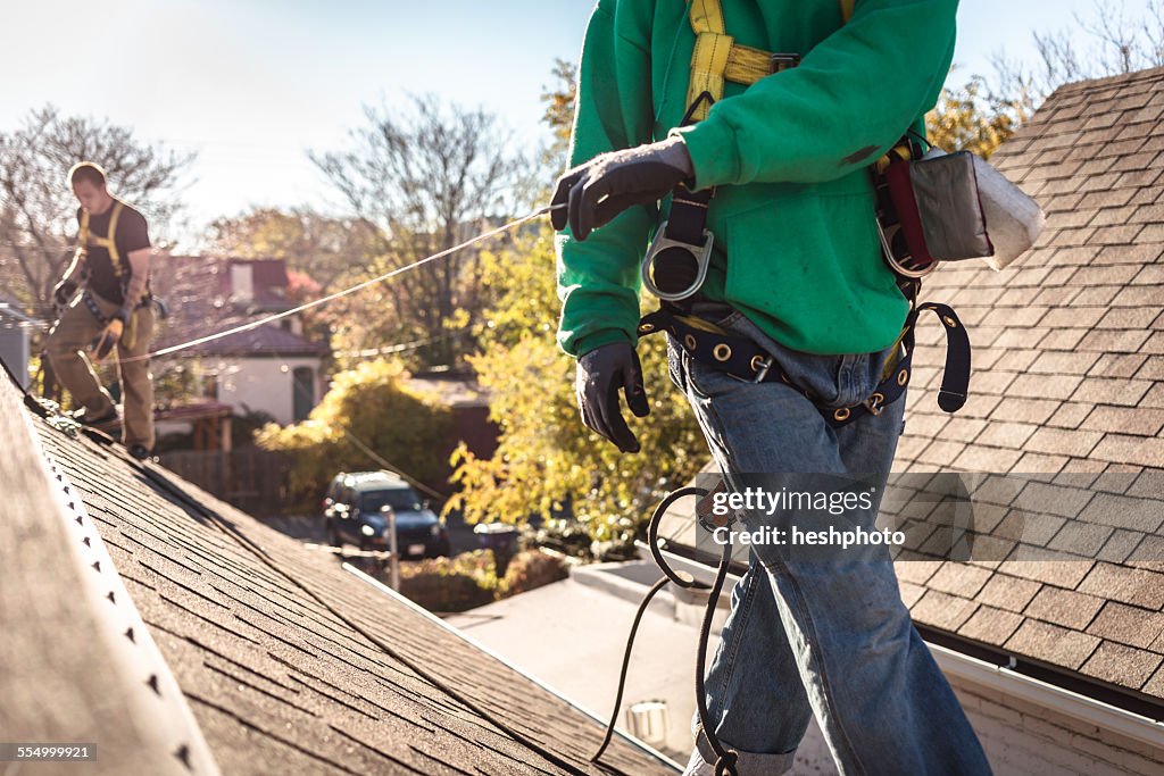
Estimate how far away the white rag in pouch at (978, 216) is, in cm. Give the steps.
Edge pixels: (920, 211), (1043, 212)
Real size ≈ 20.1 cm
Size in pixels = √((1043 - 920)² + (212 - 211)²) = 123 px
Focal length ≈ 1050 px
Distance from the camera = focal length · real size / size in pixels = 1050 · 20.1 / 123 = 171.6 cm
